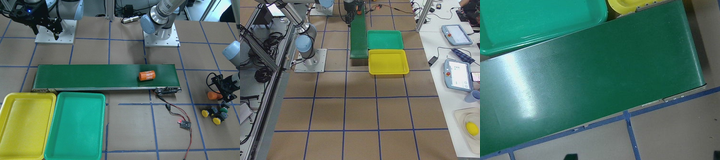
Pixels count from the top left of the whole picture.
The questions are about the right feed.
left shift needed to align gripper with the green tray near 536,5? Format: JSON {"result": true}
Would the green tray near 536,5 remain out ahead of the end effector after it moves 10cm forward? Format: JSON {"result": true}
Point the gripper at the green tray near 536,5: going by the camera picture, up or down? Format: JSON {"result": "up"}
